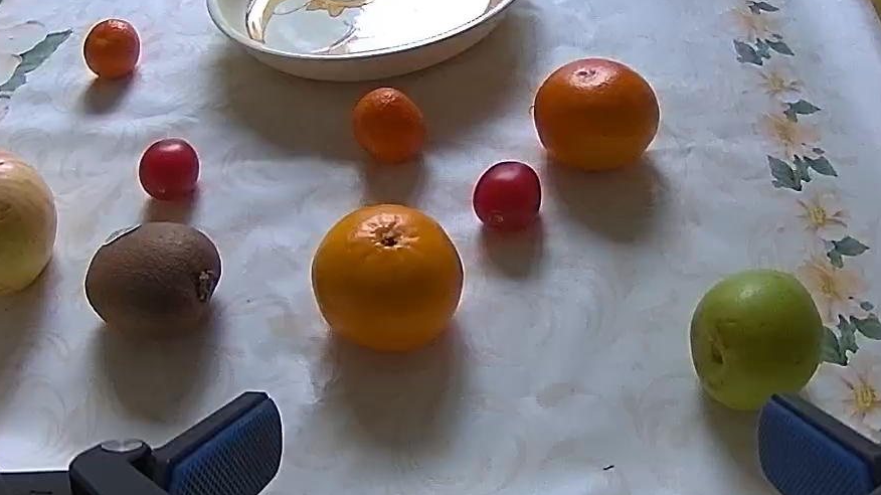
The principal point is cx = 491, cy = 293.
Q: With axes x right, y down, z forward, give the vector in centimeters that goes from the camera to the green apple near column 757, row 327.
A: [8.6, 3.7, 25.4]
